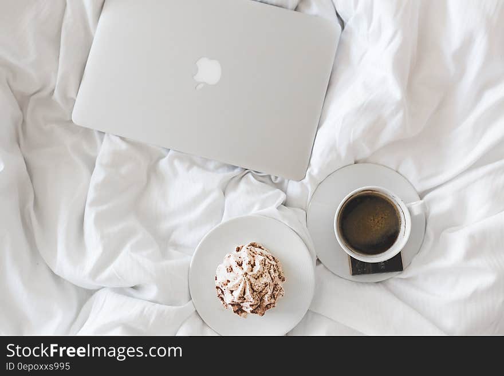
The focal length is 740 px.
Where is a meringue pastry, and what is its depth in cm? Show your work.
Pixel: (249, 280)
Endpoints: (239, 315), (260, 244)
Apparent size = √((260 − 239)² + (315 − 244)²) = 74 px
Real size ≈ 9.7 cm
Depth = focal length × real size ÷ apparent size = 740 × 9.7 ÷ 74 = 97.0 cm
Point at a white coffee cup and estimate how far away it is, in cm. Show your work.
Pixel: (404, 225)
Endpoints: (339, 244), (423, 203)
Apparent size = √((423 − 339)² + (244 − 203)²) = 93 px
Real size ≈ 12.2 cm
Depth = focal length × real size ÷ apparent size = 740 × 12.2 ÷ 93 = 97.1 cm
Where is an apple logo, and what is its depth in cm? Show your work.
Pixel: (207, 72)
Endpoints: (199, 89), (213, 60)
Apparent size = √((213 − 199)² + (89 − 60)²) = 32 px
Real size ≈ 4.5 cm
Depth = focal length × real size ÷ apparent size = 740 × 4.5 ÷ 32 = 104.1 cm
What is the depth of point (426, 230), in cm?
100.3
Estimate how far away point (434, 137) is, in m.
1.003
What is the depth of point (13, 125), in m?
1.051
